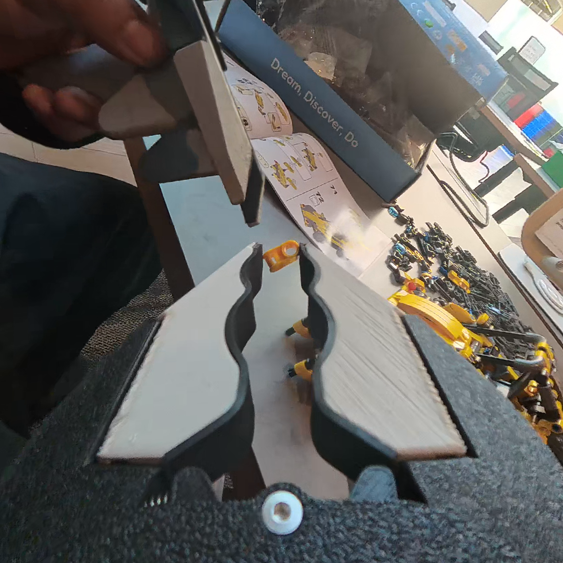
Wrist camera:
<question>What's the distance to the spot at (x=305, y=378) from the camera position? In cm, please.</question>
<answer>22.0 cm</answer>
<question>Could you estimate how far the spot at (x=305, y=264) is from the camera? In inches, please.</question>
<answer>5.0 in</answer>
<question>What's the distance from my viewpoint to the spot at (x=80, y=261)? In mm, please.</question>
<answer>360 mm</answer>
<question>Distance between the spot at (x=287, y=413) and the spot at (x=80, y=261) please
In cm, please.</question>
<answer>27.2 cm</answer>
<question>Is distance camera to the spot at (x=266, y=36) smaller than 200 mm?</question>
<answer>nope</answer>
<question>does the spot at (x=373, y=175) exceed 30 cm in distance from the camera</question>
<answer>yep</answer>
